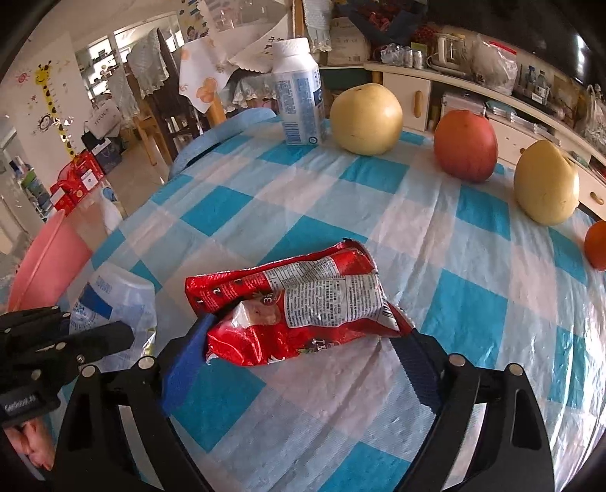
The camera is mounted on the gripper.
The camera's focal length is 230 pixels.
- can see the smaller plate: no
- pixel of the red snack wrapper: [303, 299]
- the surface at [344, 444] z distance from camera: 8.2 cm
